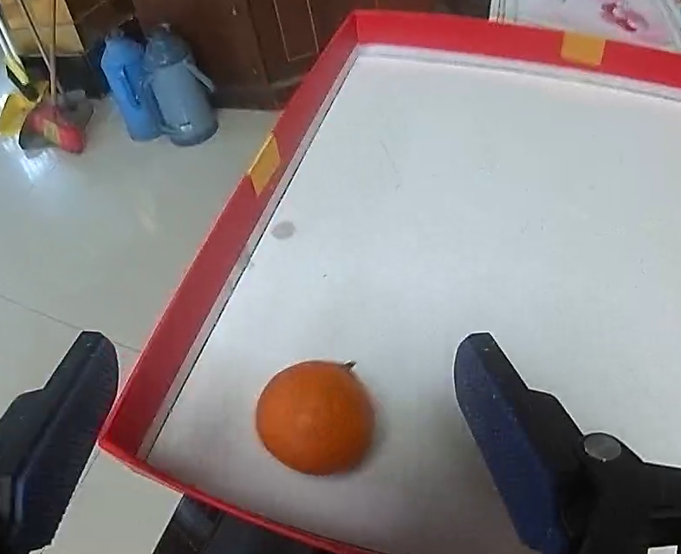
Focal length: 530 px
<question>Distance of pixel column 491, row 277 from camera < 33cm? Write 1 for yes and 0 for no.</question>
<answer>1</answer>
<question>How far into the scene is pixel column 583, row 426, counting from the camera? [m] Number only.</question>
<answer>0.155</answer>
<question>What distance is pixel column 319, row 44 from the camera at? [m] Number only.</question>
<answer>1.515</answer>
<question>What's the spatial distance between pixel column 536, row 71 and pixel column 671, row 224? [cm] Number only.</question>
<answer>12.2</answer>
